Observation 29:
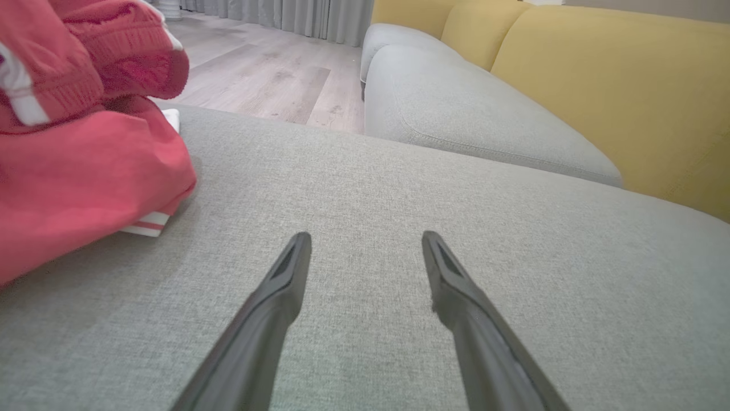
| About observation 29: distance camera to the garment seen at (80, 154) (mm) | 124 |
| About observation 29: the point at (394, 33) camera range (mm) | 1718 |
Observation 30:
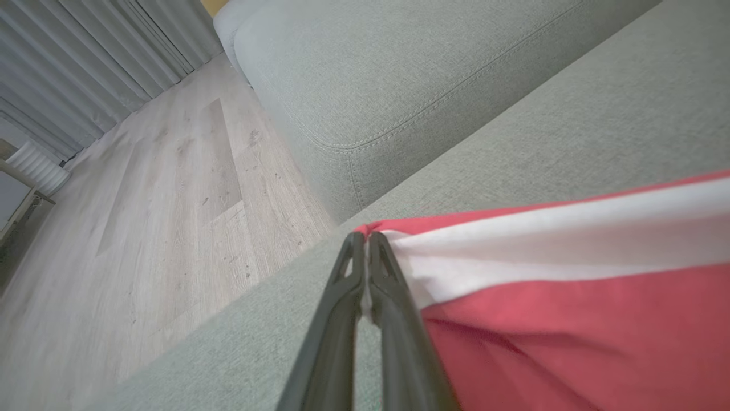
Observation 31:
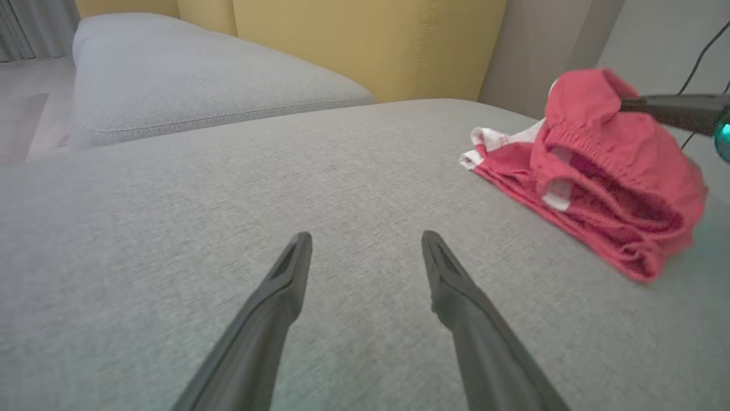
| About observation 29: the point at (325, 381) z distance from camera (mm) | 131 |
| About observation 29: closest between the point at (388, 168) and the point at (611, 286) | point at (611, 286) |
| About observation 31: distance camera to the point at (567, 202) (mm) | 194 |
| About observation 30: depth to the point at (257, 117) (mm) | 1337 |
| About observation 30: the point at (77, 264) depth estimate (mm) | 1174 |
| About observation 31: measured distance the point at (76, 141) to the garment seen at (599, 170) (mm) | 624 |
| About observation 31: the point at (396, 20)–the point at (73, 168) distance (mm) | 631 |
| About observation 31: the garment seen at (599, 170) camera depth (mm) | 191 |
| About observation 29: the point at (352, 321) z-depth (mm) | 154 |
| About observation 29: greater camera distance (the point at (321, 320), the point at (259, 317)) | point at (321, 320) |
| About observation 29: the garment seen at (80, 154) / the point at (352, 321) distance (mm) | 155 |
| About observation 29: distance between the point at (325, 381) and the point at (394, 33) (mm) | 2019 |
